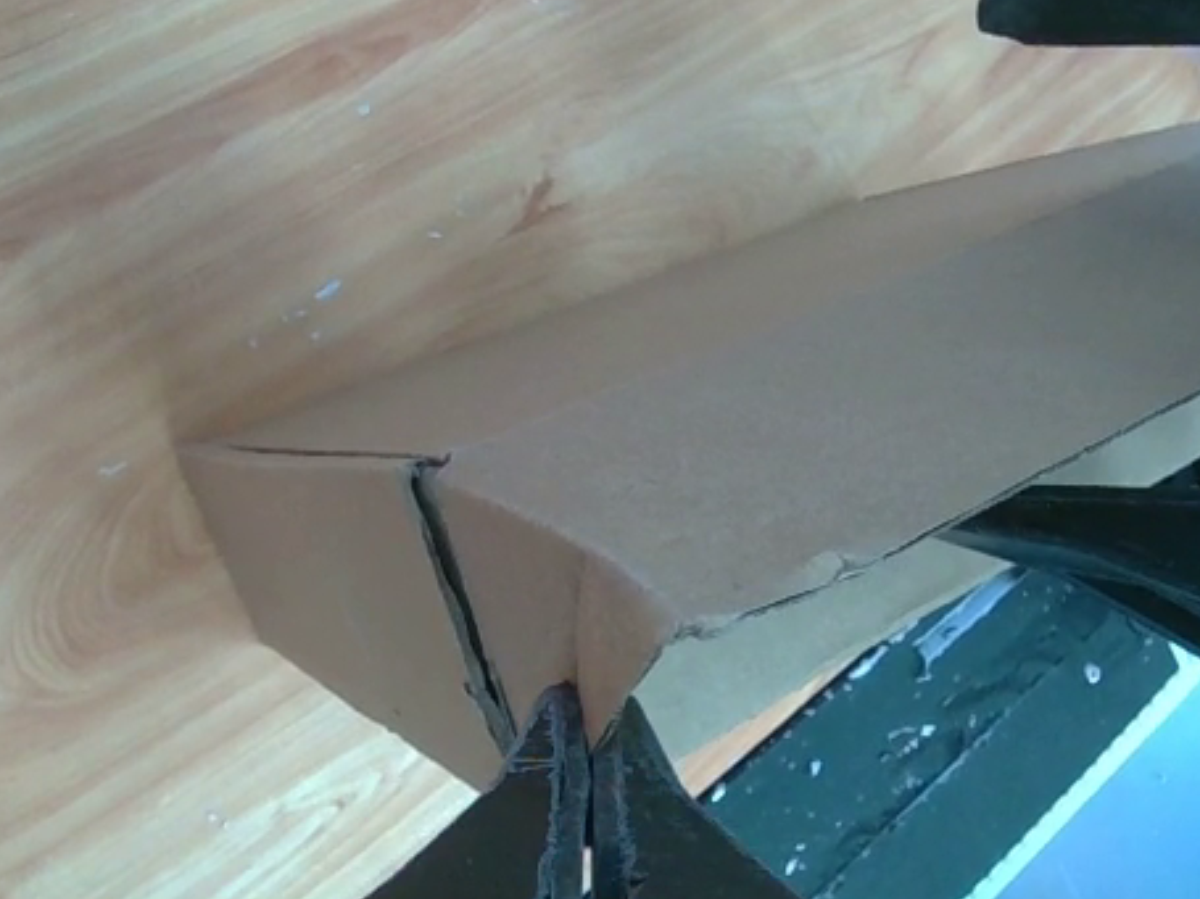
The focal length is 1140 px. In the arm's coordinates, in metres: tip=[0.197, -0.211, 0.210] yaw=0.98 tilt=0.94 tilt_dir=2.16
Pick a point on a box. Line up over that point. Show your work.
Box: pixel (623, 504)
Going straight down, the gripper lands at: (506, 681)
Error right in the image ≈ -0.002 m
Error up in the image ≈ 0.026 m
Image right, in the arm's axes = (cos(yaw), sin(yaw)) = (cos(0.98), sin(0.98)) = (0.557, 0.830)
Image up, in the arm's axes = (-sin(yaw), cos(yaw)) = (-0.830, 0.557)
Move = error right * image right + error up * image up = -0.002 * (0.557, 0.830) + 0.026 * (-0.830, 0.557) = (-0.023, 0.013) m
Target = tip + move = (0.197, -0.211) + (-0.023, 0.013) = (0.174, -0.198) m
Length of the move = sqrt((-0.023)^2 + 0.013^2) = 0.026 m
Lined up to begin with (within 0.02 m)? 0.026 >= 0.02, so no
